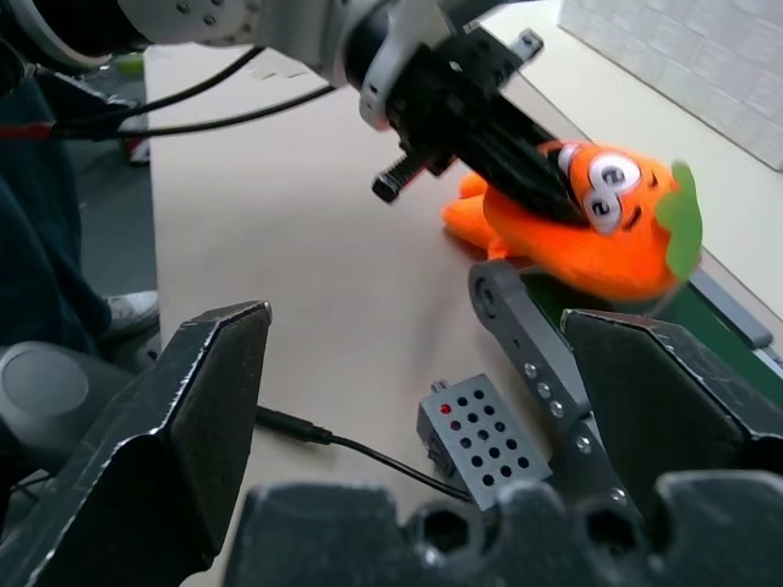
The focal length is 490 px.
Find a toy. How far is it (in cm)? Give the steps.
Position in the image: (638, 245)
Edge pixels: (560, 278), (593, 143)
Apparent size = √((593 - 560)² + (278 - 143)²) = 139 px
Actual size ≈ 6.1 cm
Distance = focal length × actual size / apparent size = 490 × 6.1 / 139 = 21.5 cm
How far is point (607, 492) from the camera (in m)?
0.19
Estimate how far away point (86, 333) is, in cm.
90.8
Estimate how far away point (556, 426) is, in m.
0.21
